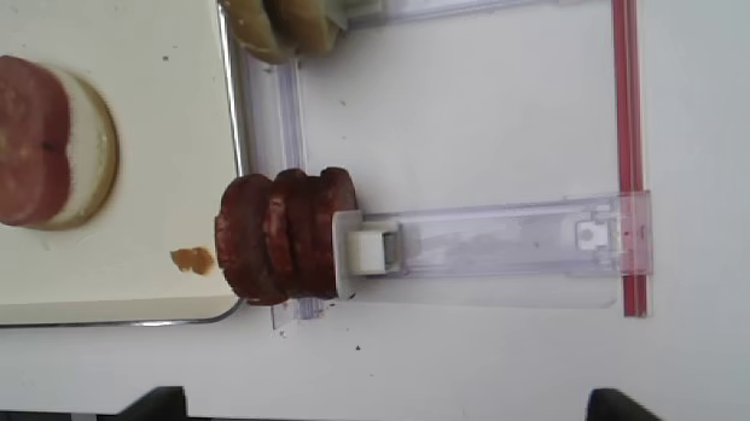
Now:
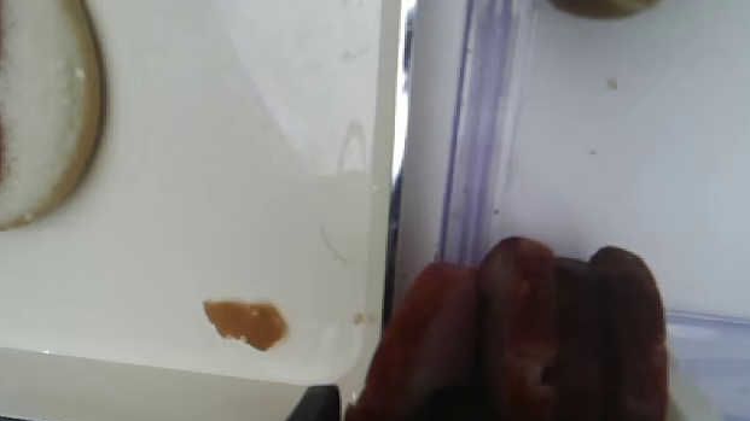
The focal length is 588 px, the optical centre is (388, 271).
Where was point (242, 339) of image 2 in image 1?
[190, 269]
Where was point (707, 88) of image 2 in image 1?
[384, 96]
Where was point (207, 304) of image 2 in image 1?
[171, 252]
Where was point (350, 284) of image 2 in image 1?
hidden
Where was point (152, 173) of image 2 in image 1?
[141, 184]
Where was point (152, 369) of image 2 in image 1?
[146, 298]
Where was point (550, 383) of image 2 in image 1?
[281, 209]
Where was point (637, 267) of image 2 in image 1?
[336, 169]
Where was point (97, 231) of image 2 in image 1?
[116, 220]
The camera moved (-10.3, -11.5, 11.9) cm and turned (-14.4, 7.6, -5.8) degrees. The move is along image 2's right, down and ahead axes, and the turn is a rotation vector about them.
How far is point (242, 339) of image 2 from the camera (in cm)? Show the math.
Same point in image 1: (190, 269)
Lens distortion: small
Without the rotation = (190, 269) rotated by (14.4, -7.6, 5.8) degrees = (98, 87)
Disparity in y = 87 - 339 = -252 px
Pixels from centre = 87 - 271 = -184 px
Depth = (focal length * move down - pixels from centre * move ahead) / disparity = (588 * (-11.5) - (-184) * 11.9) / (-252) = (-6762 - (-2189.6)) / (-252) = -4572.4 / (-252) = 18.1 cm
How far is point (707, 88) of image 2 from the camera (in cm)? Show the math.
Same point in image 1: (384, 96)
Lens distortion: small
Without the rotation = (384, 96) rotated by (14.4, -7.6, 5.8) degrees = (328, -88)
Disparity in x = 328 - 707 = -379 px
Pixels from centre = 328 - 388 = -60 px
Depth = (focal length * move right - pixels from centre * move ahead) / disparity = (588 * (-10.3) - (-60) * 11.9) / (-379) = (-6056.4 - (-714)) / (-379) = -5342.4 / (-379) = 14.1 cm
